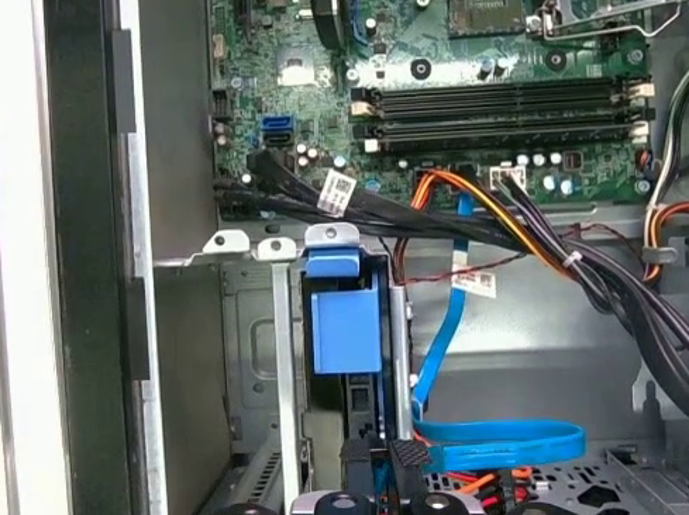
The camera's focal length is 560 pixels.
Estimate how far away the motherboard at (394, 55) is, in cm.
31.4
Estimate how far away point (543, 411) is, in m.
0.332
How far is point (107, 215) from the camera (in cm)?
16.6
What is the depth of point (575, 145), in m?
0.309
